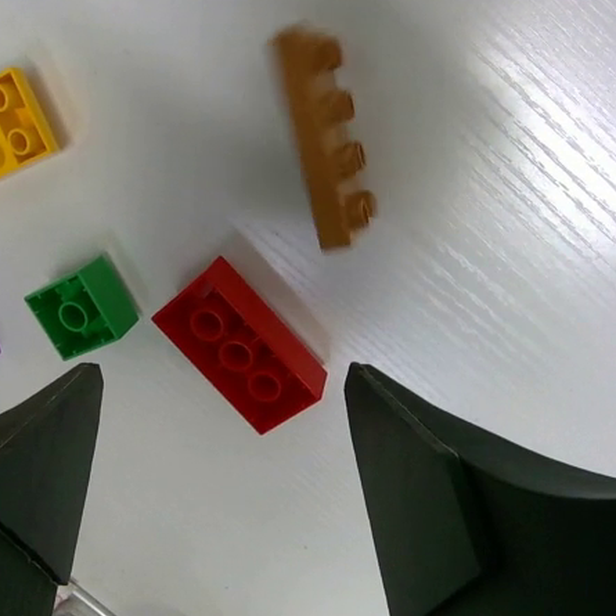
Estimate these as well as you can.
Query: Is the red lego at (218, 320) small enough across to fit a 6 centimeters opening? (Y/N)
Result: Y
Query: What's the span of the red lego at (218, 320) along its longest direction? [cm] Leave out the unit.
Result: 6.2
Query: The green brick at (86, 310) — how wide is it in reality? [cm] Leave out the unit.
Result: 3.7
